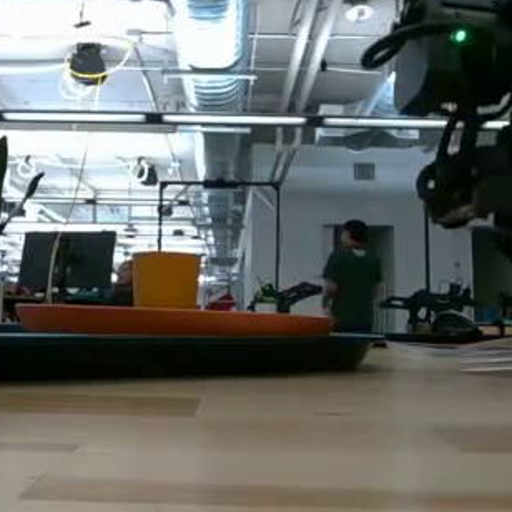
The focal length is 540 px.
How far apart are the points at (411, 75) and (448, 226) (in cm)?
12.3
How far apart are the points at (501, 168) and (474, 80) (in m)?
0.059
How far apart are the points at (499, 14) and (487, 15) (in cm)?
2.0
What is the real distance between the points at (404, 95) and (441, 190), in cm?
6.7
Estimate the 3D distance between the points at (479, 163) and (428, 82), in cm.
7.0
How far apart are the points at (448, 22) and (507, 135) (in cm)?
8.4
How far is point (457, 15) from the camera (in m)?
0.330
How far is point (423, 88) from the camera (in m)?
0.338
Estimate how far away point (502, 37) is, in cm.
32.6
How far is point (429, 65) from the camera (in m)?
0.327
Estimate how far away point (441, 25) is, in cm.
32.4
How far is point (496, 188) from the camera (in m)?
0.292
